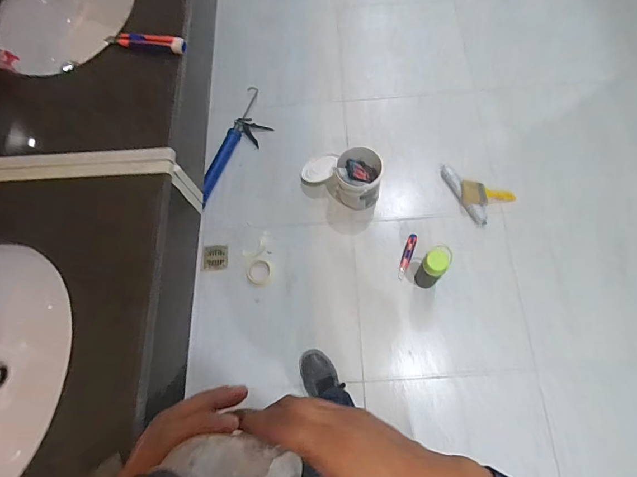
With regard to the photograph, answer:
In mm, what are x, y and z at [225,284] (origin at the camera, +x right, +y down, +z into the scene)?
(-355, 175, 1466)

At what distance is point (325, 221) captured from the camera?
152.4 cm

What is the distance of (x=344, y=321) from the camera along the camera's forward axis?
1385 millimetres

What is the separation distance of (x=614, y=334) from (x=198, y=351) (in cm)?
152.2

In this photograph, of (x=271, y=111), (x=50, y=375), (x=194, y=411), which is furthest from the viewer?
(x=271, y=111)

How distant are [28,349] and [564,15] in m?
2.488

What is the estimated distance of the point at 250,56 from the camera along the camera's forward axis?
5.736 ft

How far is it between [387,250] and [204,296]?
0.718m

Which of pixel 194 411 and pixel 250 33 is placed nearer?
pixel 194 411

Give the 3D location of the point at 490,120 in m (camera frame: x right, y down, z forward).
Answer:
(0.748, -0.514, 1.577)

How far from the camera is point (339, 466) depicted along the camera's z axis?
0.841ft

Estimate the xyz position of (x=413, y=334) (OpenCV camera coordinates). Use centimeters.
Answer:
(35.0, 35.2, 135.4)

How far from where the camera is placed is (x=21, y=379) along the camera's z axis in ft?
2.702

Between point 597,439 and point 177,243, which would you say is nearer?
point 177,243

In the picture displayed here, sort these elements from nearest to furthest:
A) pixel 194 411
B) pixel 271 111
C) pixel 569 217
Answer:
pixel 194 411 < pixel 569 217 < pixel 271 111

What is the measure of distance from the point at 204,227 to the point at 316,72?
876 mm

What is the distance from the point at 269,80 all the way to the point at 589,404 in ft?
5.932

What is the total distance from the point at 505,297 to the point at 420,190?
0.533 metres

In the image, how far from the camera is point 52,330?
866 mm

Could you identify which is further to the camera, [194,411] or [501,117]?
[501,117]

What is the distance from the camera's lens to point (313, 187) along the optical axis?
158.0 cm

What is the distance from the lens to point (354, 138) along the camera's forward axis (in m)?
1.643

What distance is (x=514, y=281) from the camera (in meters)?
1.380
